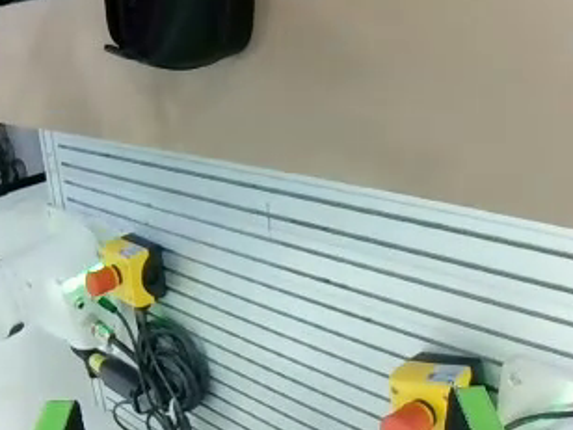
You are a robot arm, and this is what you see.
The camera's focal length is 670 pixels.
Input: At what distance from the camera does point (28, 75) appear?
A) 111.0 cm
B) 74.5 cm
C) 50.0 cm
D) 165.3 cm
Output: B)
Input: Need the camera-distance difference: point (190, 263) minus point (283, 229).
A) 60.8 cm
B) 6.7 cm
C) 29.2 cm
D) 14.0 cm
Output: D)
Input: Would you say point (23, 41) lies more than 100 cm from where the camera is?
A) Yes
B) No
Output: B)
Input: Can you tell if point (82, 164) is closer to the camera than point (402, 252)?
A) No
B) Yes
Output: A)
